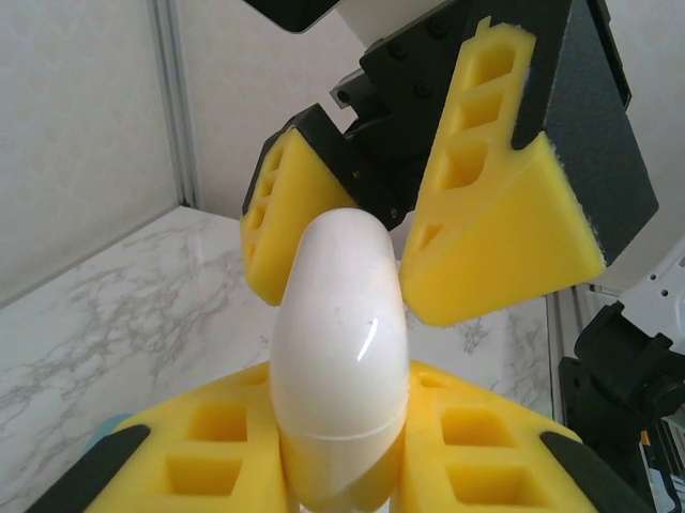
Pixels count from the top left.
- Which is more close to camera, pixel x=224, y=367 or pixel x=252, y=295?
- Pixel x=224, y=367
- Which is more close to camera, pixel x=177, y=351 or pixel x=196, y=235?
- Pixel x=177, y=351
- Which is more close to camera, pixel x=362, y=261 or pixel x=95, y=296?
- Pixel x=362, y=261
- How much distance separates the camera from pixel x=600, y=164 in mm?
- 83 mm
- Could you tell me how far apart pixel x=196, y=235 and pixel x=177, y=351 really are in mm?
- 299 mm
